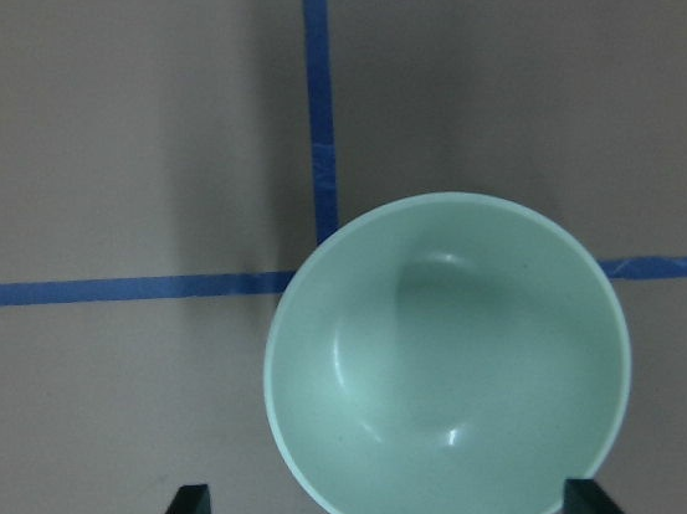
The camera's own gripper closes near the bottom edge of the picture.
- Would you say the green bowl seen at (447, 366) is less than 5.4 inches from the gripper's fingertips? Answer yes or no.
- Yes.
